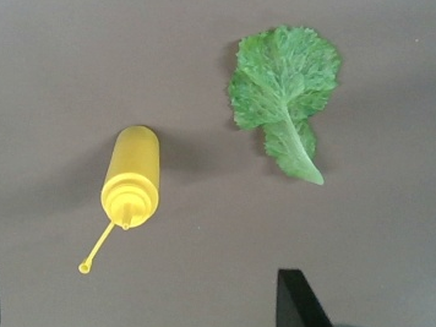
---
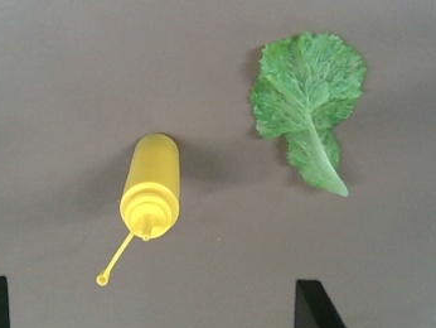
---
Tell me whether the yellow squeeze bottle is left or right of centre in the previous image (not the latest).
left
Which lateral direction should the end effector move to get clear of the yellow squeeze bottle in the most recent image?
right
